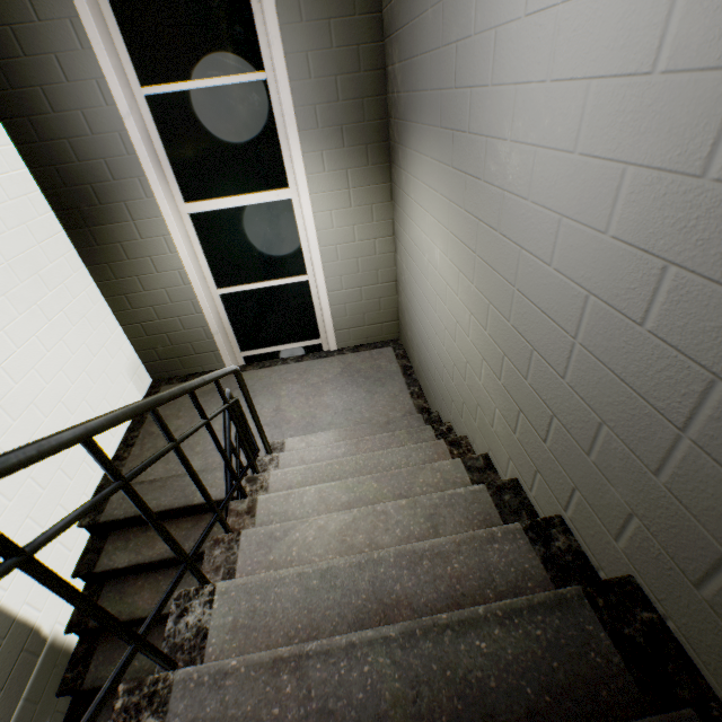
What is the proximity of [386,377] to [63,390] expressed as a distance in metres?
2.84

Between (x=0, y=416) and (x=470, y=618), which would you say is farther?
(x=0, y=416)

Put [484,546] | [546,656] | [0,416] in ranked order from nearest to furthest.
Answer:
[546,656], [484,546], [0,416]

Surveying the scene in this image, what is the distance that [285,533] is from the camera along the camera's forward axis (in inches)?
65.6

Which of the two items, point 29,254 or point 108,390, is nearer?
point 29,254

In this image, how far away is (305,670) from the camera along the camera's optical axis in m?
0.98

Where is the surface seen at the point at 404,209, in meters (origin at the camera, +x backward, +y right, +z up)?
(-3.08, 0.37, 1.30)

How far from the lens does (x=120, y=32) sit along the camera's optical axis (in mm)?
2691

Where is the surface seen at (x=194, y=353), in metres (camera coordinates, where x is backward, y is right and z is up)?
(-4.16, -1.92, 0.08)

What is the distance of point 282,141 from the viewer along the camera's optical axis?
3223 mm

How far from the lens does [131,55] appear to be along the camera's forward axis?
2.79 metres

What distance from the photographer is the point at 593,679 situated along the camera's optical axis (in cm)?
90

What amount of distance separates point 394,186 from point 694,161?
290 centimetres

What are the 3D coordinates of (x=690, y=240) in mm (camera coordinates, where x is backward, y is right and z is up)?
(-735, 672, 245)

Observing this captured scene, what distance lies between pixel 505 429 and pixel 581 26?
1484mm

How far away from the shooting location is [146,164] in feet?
9.93

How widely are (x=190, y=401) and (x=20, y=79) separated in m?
2.86

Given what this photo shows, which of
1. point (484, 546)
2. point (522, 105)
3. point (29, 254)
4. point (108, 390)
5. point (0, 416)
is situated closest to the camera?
point (522, 105)

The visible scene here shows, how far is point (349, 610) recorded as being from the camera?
4.05 feet

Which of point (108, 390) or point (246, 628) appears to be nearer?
point (246, 628)

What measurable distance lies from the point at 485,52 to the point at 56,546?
153 inches

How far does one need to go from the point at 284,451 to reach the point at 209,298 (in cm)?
205

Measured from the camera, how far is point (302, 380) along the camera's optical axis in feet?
13.0
